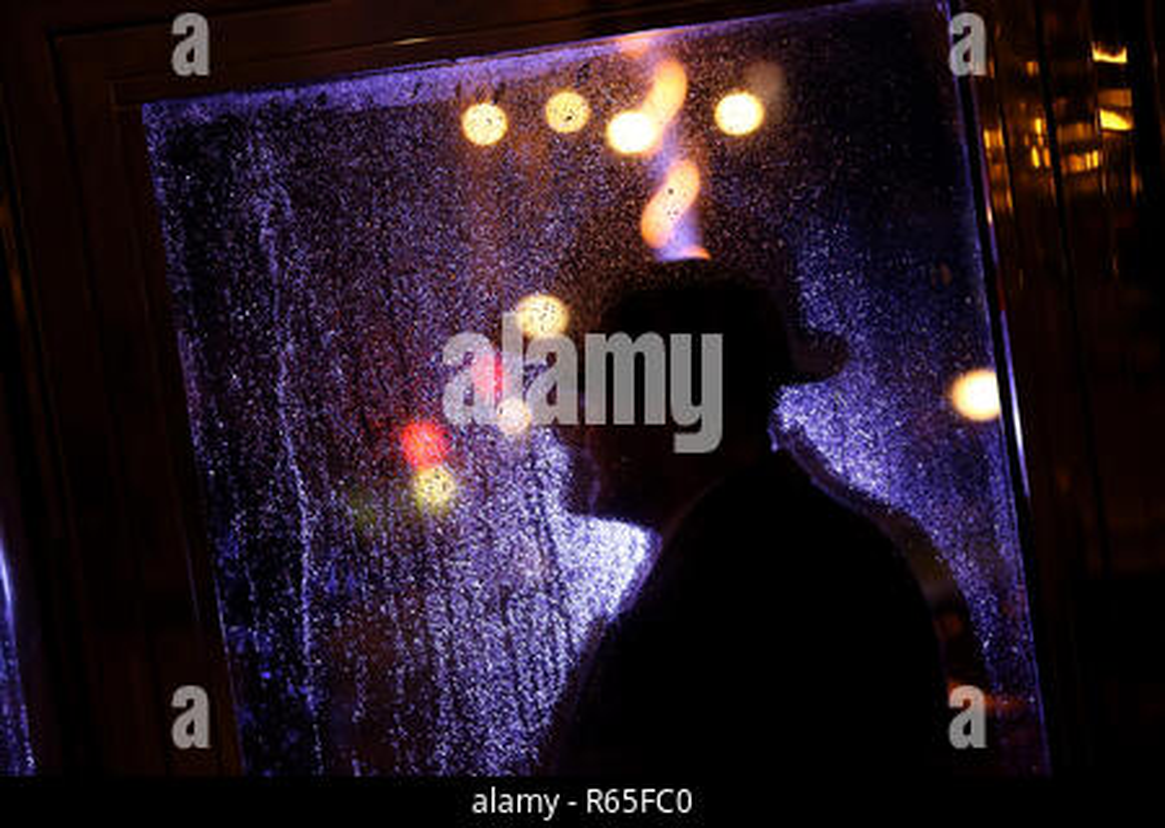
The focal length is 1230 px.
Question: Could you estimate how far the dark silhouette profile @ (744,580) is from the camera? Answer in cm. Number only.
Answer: 126.1

